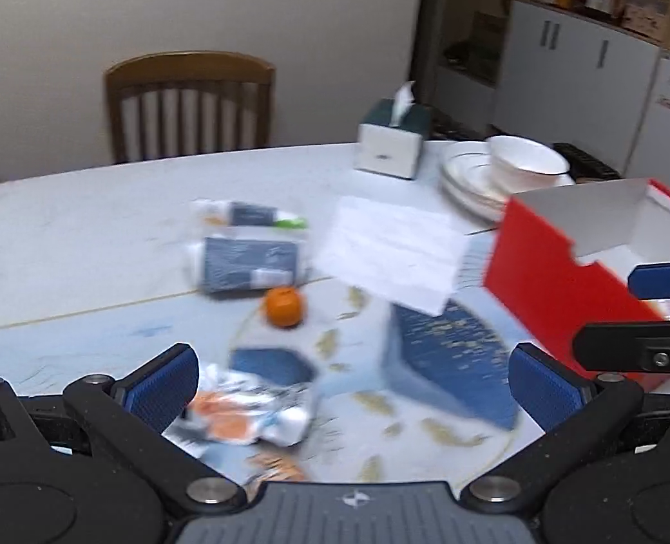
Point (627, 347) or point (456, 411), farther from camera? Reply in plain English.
In terms of distance to the camera, between point (627, 347) and point (456, 411) the larger belongs to point (456, 411).
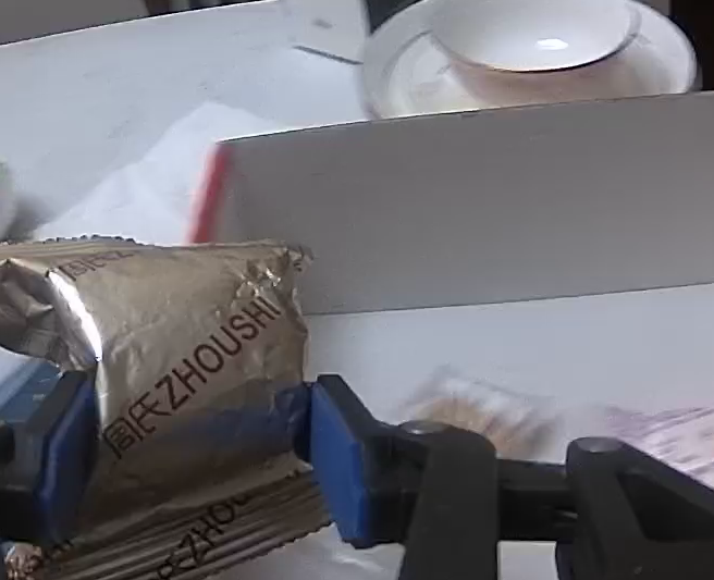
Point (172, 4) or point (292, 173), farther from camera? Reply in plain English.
In terms of distance to the camera, between point (172, 4) and point (292, 173) the larger belongs to point (172, 4).
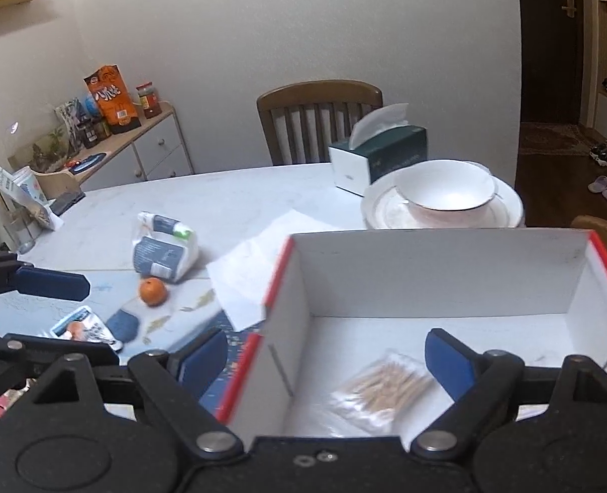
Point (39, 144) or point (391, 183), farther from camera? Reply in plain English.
In terms of distance to the camera, between point (39, 144) and point (391, 183) the larger belongs to point (39, 144).
